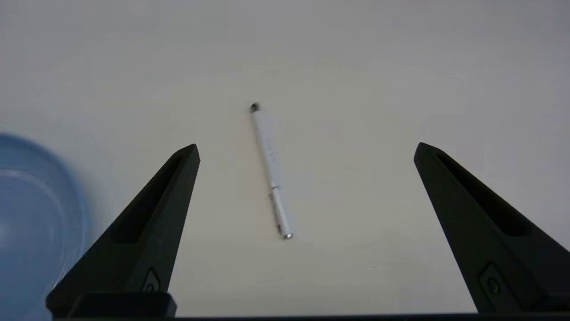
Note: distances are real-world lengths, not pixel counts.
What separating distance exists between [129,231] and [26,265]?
0.241 metres

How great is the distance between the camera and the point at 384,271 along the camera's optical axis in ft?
0.872

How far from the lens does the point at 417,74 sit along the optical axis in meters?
0.347

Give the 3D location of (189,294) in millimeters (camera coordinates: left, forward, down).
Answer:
(85, 244, 111)

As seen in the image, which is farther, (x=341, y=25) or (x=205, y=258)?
(x=341, y=25)

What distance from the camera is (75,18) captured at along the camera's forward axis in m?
0.324

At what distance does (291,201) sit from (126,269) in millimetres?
218

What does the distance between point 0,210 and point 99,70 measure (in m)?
0.159

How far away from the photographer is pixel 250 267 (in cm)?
25.6

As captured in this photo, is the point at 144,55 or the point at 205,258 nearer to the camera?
the point at 205,258

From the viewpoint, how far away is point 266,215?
0.896 feet

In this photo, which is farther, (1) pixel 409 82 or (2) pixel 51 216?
(1) pixel 409 82

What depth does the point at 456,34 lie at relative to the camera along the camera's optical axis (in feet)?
1.234

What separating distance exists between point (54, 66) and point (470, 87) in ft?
1.551

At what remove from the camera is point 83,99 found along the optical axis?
0.293 meters

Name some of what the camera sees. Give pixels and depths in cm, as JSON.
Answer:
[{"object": "blue plate", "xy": [30, 223], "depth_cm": 24.3}]

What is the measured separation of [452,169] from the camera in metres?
0.099

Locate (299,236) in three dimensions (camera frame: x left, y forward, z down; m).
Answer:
(-0.010, 0.269, 0.067)
